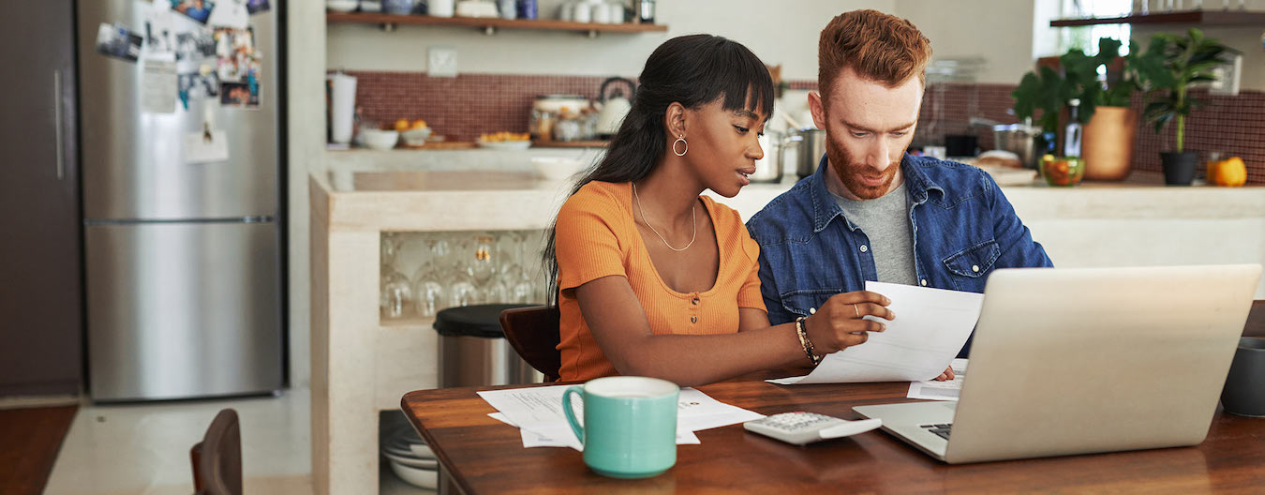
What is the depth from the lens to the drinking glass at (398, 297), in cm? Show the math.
Opposite edges: (397, 271), (394, 319)
True size across the line of sight ≈ 11.7 cm
Size in pixels = √((397 - 394)² + (319 - 271)²) = 48 px
Focal length ≈ 1110 px
Distance = focal length · true size / size in pixels = 1110 · 11.7 / 48 = 270.6 cm
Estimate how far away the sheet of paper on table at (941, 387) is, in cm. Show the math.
Opposite edges: (910, 384), (962, 384)
True size across the line of sight ≈ 6.4 cm
Size in pixels = 962 - 910 = 52 px
Distance = focal length · true size / size in pixels = 1110 · 6.4 / 52 = 136.6 cm
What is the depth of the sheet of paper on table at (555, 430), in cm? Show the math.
Opposite edges: (490, 416), (763, 416)
True size across the line of sight ≈ 29.4 cm
Size in pixels = 763 - 490 = 273 px
Distance = focal length · true size / size in pixels = 1110 · 29.4 / 273 = 119.5 cm
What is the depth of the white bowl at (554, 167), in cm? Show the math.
Opposite edges: (532, 164), (583, 165)
True size across the line of sight ≈ 12.9 cm
Size in pixels = √((583 - 532)² + (165 - 164)²) = 51 px
Distance = focal length · true size / size in pixels = 1110 · 12.9 / 51 = 280.8 cm
